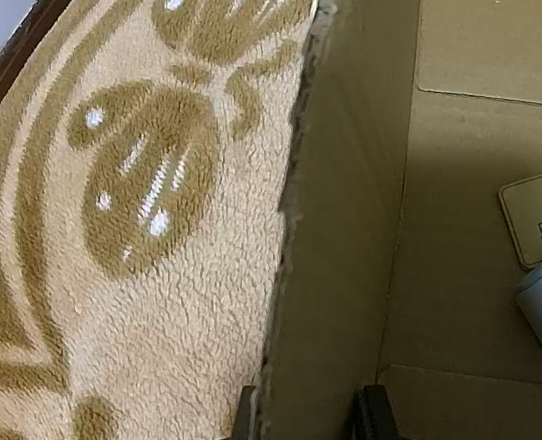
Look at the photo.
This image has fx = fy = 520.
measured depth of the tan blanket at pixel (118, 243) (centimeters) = 22
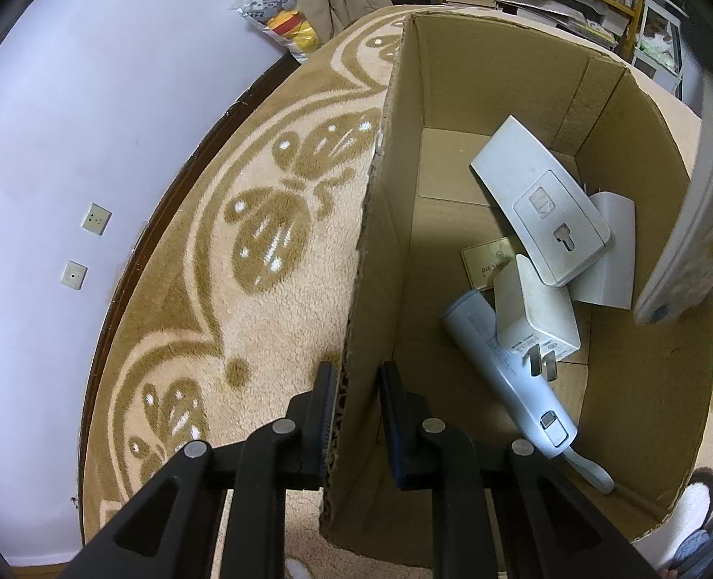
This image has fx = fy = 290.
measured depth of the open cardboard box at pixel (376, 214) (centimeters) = 8
